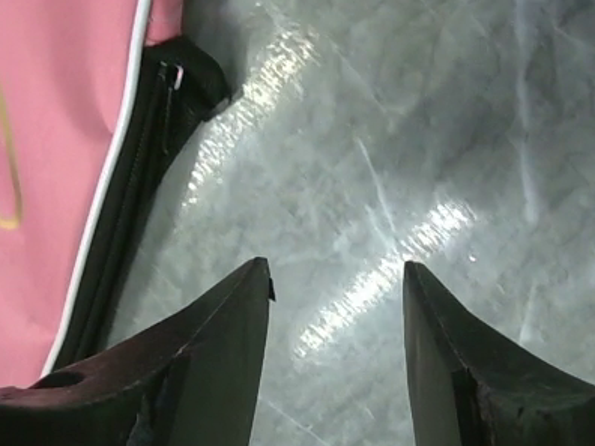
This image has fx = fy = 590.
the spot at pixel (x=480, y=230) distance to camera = 178 millimeters
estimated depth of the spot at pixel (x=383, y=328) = 203 millimeters
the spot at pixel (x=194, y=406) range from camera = 86 millimeters
